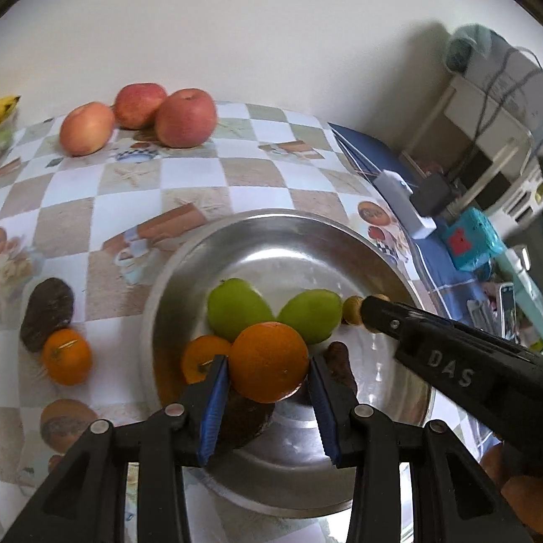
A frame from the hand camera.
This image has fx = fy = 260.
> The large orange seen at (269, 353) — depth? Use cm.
The camera is 11.1 centimeters from the large orange seen at (269, 353).
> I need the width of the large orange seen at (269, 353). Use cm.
Somewhere near 3.7 centimeters.
